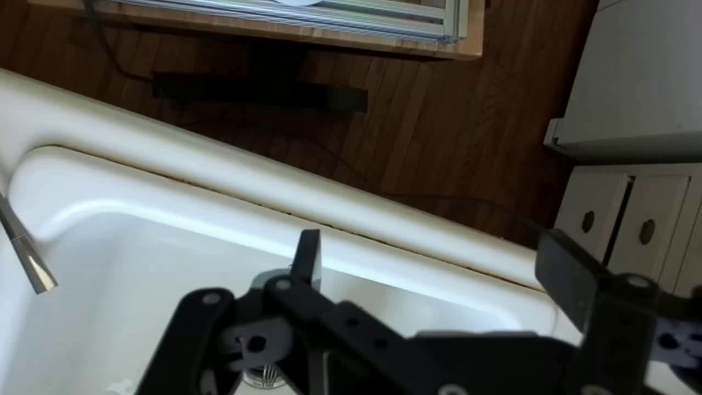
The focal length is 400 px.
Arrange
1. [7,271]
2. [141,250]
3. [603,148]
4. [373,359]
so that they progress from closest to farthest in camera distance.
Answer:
1. [373,359]
2. [7,271]
3. [141,250]
4. [603,148]

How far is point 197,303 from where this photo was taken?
0.106 meters

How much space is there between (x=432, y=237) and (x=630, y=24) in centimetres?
119.0

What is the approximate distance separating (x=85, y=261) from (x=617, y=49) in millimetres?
1459

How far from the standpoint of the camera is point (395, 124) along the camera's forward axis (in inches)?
50.91

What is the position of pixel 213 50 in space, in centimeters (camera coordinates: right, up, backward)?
(-40.8, 43.4, -116.7)

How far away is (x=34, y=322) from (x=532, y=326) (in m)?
0.563

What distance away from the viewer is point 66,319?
0.467 meters

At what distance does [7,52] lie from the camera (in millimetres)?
1051

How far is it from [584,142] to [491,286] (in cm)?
97.6

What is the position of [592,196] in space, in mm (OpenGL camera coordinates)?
(752, 12, -1269)

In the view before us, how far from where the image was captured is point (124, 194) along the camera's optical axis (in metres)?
0.399

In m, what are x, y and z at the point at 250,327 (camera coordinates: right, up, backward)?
(-0.028, -0.035, -0.111)

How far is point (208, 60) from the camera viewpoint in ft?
3.823

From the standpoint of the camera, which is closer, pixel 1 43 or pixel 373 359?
pixel 373 359

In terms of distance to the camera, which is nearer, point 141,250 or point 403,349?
point 403,349

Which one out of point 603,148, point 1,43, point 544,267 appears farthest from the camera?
point 603,148

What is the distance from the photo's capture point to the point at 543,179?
1.427 metres

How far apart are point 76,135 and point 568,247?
1.431ft

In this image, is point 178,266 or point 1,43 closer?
point 178,266

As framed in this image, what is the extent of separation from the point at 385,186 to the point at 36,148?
0.999 meters

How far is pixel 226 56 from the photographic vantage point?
1175mm

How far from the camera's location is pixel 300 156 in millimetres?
1228
